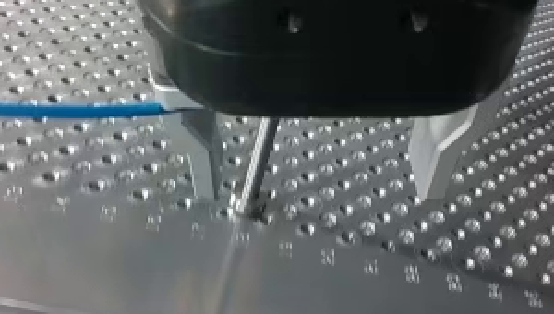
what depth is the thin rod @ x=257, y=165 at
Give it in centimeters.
The depth is 25.3 cm.
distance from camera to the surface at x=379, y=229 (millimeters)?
Approximately 278 mm.
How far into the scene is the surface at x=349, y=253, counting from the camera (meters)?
The depth is 0.260 m.
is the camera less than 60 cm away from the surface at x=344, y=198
Yes.
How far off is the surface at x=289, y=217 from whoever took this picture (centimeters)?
Looks like 27.1 cm.
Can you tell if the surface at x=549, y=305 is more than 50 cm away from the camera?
No.
